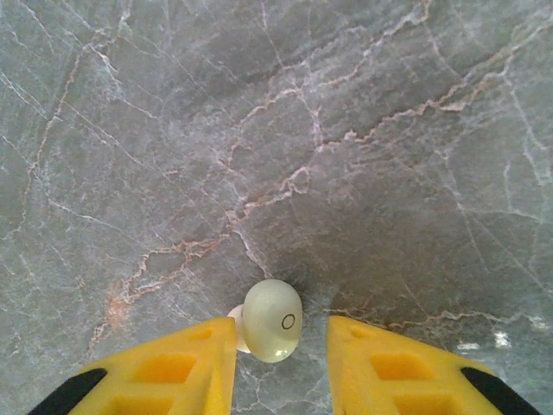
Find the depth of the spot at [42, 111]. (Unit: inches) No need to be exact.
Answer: roughly 4 inches
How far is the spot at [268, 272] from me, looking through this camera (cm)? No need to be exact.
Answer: roughly 10 centimeters
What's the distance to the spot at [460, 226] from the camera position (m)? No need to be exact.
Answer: roughly 0.08 meters
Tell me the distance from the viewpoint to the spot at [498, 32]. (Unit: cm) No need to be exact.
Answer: roughly 6 centimeters
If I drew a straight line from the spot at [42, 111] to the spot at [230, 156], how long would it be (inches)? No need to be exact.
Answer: roughly 3 inches
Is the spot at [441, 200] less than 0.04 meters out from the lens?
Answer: no
